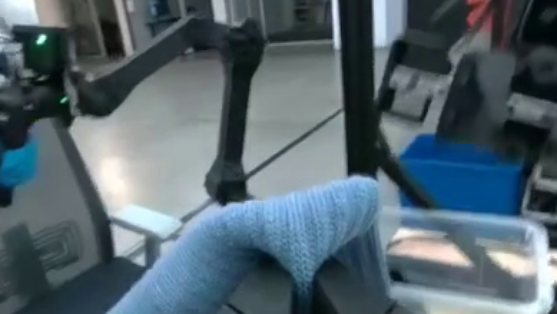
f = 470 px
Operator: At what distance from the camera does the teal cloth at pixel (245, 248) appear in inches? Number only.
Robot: 3.7
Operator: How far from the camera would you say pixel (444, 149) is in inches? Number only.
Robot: 100.4
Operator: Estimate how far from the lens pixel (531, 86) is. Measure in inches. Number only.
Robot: 11.4
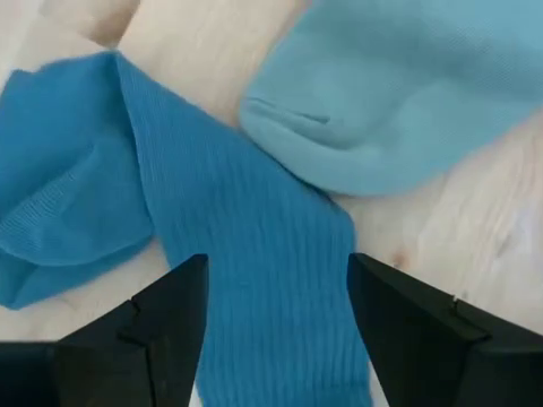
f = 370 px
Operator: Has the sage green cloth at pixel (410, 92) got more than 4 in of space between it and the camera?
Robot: yes
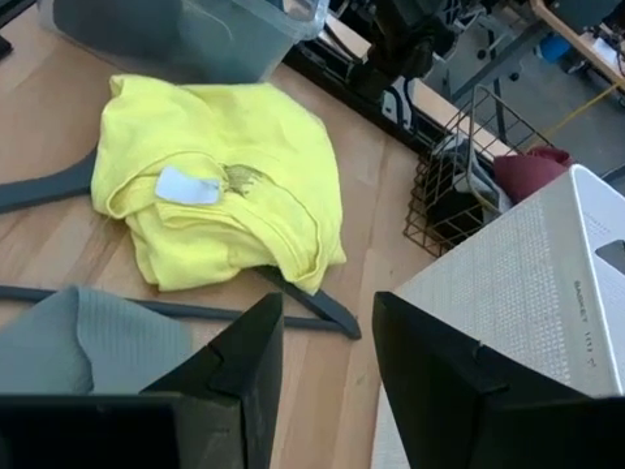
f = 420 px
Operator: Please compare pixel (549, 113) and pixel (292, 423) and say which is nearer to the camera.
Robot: pixel (292, 423)
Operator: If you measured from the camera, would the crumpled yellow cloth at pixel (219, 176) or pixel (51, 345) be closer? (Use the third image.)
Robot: pixel (51, 345)
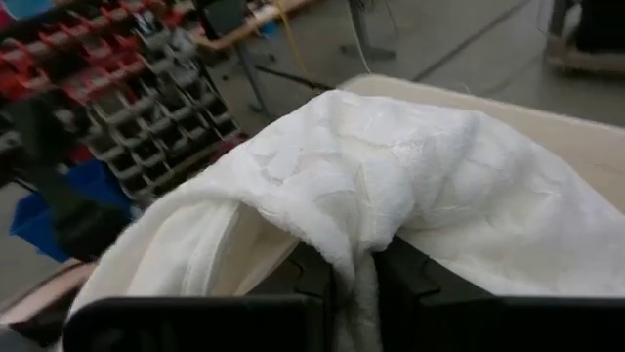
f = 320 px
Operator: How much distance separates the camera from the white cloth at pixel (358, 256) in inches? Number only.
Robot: 3.2
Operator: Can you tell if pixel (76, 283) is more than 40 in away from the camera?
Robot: no
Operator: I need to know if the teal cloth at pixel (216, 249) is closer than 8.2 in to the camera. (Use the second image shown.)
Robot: yes
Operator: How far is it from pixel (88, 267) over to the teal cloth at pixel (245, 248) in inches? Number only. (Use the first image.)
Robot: 58.2
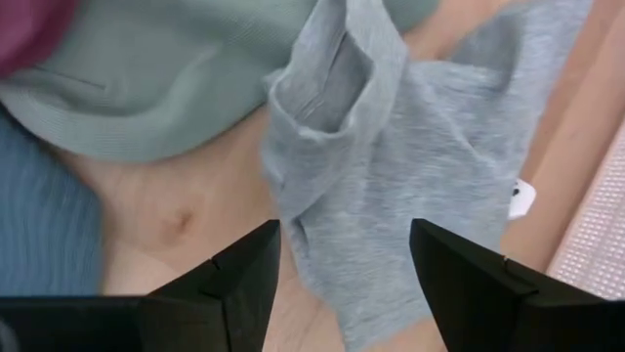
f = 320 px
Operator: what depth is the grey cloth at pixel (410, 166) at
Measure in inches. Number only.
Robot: 5.9
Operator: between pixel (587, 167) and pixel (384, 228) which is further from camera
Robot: pixel (587, 167)
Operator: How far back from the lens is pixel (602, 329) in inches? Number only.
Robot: 1.6
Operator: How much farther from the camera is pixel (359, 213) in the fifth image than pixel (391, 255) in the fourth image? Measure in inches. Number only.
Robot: 3.0
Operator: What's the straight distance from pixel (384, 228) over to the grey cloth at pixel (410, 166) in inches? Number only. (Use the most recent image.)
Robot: 1.3
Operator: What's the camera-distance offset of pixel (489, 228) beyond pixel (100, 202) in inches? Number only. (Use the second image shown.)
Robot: 0.9
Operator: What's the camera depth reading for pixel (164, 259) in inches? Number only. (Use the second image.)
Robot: 6.7
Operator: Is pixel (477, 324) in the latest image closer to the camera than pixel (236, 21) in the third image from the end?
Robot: yes
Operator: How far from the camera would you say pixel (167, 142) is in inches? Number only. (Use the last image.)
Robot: 5.7
